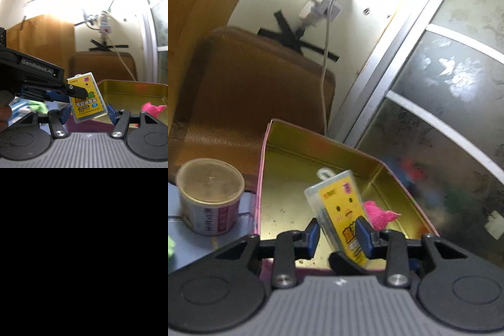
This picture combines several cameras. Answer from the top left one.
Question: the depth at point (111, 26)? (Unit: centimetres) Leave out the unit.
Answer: 46.3

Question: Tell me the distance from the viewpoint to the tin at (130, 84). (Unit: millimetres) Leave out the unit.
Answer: 382

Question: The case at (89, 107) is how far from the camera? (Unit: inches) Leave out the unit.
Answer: 5.9

